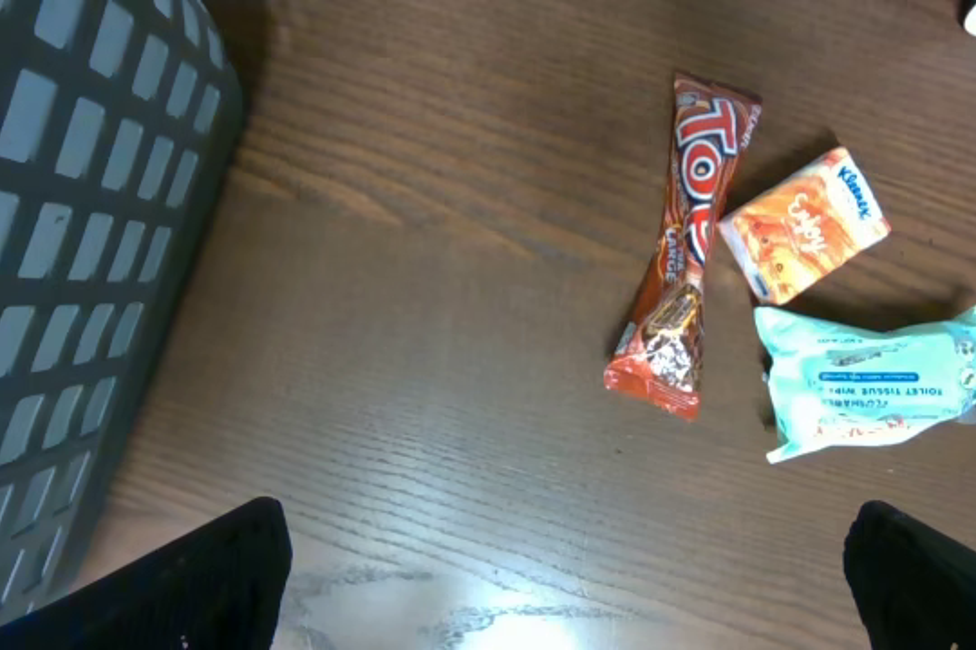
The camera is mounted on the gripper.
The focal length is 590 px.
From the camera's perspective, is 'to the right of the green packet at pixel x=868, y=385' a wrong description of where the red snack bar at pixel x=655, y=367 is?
Yes.
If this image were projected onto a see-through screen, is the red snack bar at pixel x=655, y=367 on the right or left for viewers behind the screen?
Left.
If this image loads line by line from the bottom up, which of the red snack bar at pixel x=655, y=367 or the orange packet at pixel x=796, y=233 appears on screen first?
The red snack bar.
